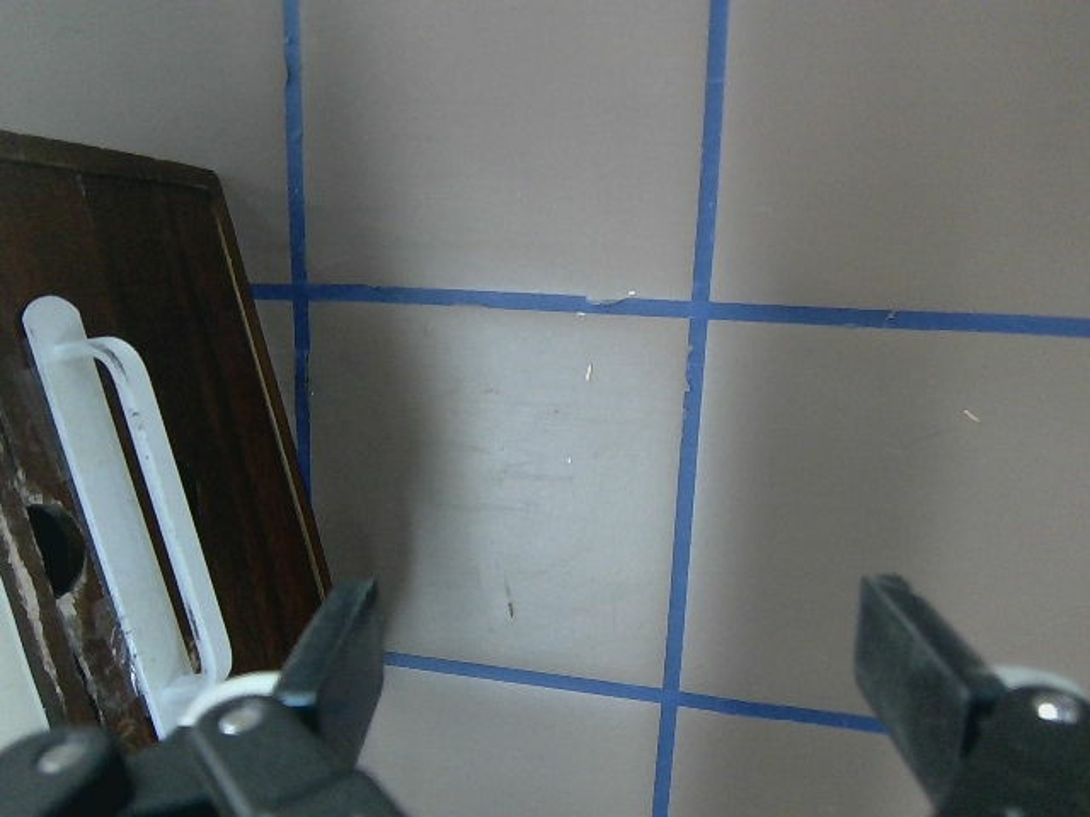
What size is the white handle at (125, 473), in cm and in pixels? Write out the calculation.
Real size ≈ 17.8 cm
Endpoints: (71, 304), (196, 694)
Size in the image = sqrt((196 - 71)^2 + (694 - 304)^2) = 410 px
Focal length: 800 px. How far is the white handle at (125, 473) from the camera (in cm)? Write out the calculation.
Distance from the camera = focal length * real size / size in the image = 800 * 17.8 / 410 = 34.7 cm
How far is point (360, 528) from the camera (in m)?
0.497
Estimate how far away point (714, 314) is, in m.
0.433
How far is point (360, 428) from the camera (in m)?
0.484
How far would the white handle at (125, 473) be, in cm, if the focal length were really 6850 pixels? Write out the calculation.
Distance from the camera = focal length * real size / size in the image = 6850 * 17.8 / 410 = 297.4 cm
